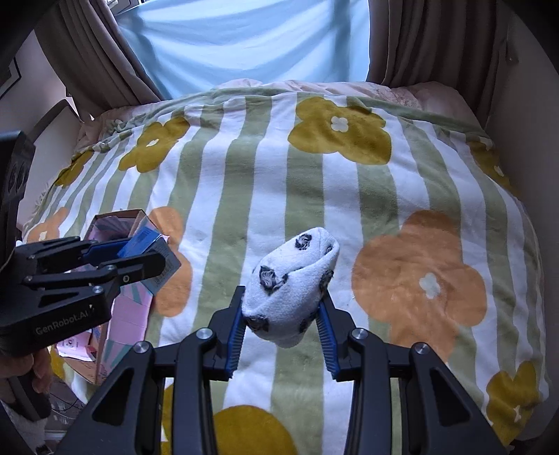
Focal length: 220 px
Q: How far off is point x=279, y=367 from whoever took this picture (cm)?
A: approximately 27.8 cm
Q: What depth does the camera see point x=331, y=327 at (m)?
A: approximately 0.083 m
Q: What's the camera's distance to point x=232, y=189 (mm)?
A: approximately 436 mm
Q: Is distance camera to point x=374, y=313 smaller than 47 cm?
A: yes
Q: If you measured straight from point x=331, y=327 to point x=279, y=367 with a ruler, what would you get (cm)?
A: approximately 24.9 cm
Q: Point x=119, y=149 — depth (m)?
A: approximately 0.612 m
